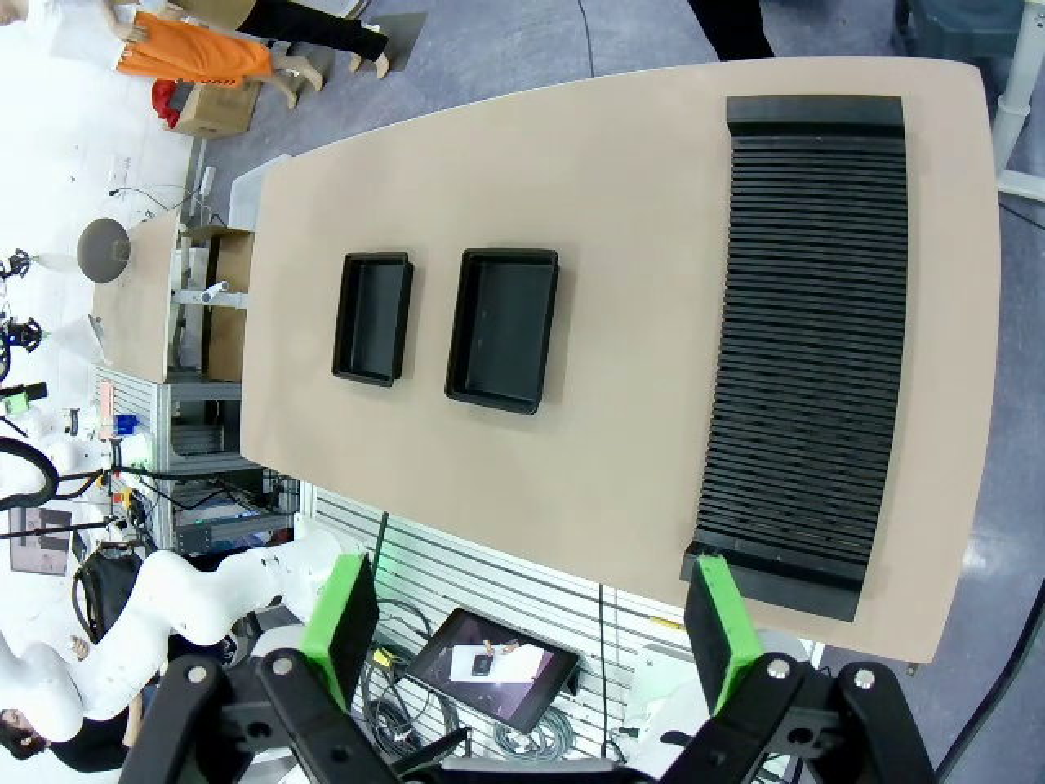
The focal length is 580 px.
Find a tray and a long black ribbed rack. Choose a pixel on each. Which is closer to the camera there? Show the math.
Tray: pixel (506, 289), depth ≈ 71.2 cm
Long black ribbed rack: pixel (810, 347), depth ≈ 49.3 cm
Comparison: 49.3 < 71.2
Closer: long black ribbed rack
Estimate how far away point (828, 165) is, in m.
0.468
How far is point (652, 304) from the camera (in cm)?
60.7
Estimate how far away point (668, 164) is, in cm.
58.7
